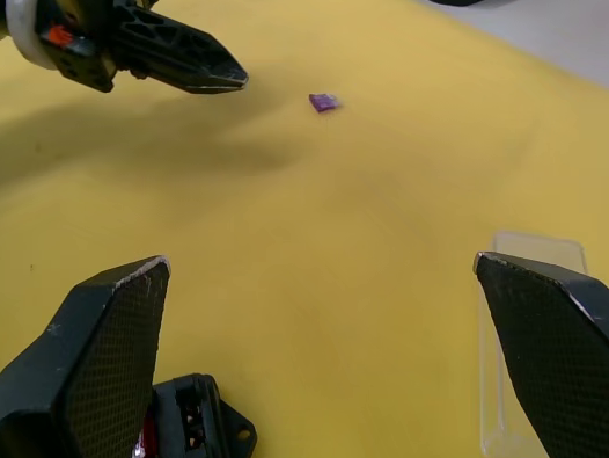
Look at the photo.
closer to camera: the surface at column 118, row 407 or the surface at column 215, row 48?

The surface at column 118, row 407

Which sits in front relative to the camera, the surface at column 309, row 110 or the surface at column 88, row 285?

The surface at column 88, row 285

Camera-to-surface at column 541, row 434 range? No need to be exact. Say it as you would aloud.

Three inches

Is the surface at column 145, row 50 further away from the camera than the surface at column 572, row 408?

Yes

